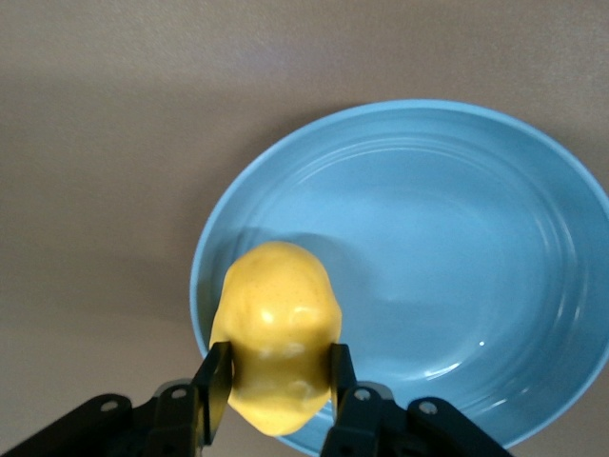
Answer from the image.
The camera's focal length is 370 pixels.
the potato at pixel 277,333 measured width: 5.3 cm.
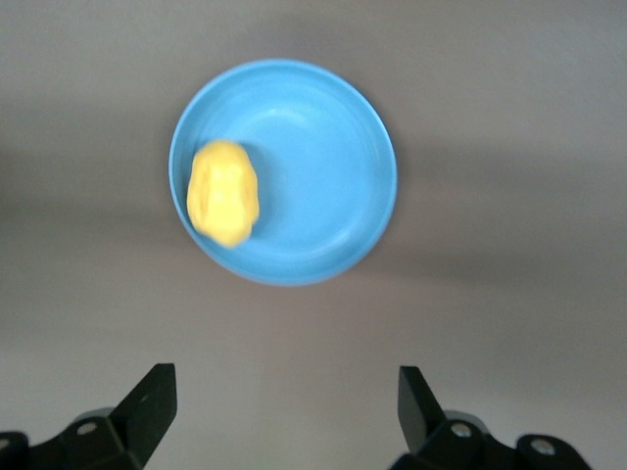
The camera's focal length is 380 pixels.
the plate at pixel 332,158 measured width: 19.6 cm.
